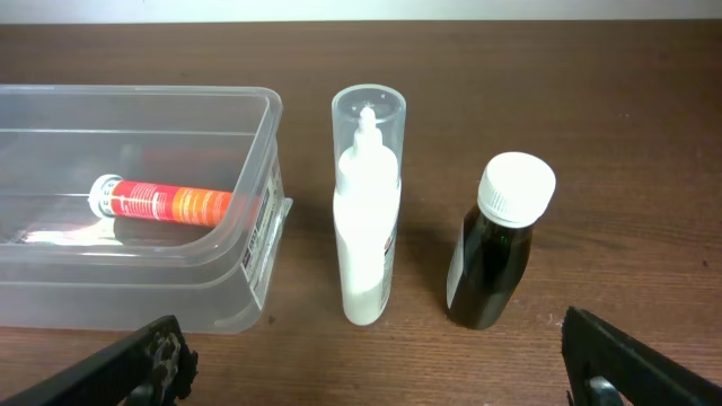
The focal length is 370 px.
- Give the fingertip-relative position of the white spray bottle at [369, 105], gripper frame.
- Right by 0.2 in / up by 1.8 in / forward by 3.1 in
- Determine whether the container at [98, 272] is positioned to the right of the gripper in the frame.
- Nope
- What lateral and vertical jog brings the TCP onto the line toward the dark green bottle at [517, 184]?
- Right by 2.6 in / up by 0.5 in
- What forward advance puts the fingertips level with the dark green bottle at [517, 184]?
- ~2.8 in
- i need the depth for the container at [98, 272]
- ~6.6 in
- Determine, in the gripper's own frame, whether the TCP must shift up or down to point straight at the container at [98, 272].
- Down
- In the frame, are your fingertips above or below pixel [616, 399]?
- Above
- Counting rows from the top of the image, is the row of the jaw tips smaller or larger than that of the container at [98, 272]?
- Larger
